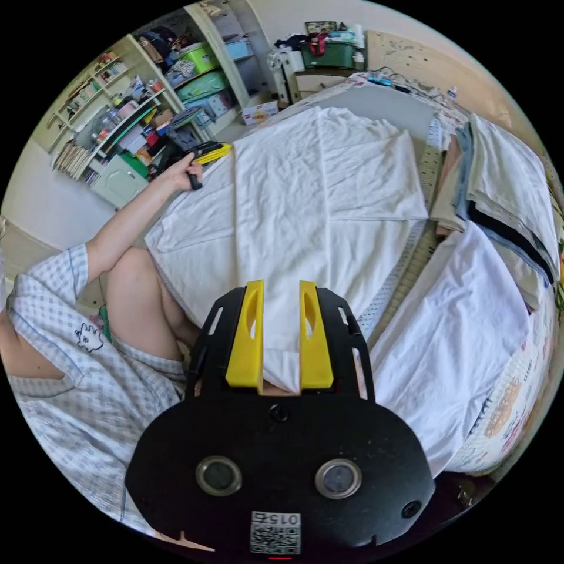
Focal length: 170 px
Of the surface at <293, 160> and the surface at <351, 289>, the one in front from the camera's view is the surface at <351, 289>.
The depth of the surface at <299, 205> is 0.313 m.
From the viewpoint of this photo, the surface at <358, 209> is 0.283 m away.
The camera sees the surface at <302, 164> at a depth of 0.342 m.
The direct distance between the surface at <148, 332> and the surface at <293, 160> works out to 0.611 m.
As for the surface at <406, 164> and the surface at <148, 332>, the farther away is the surface at <148, 332>.
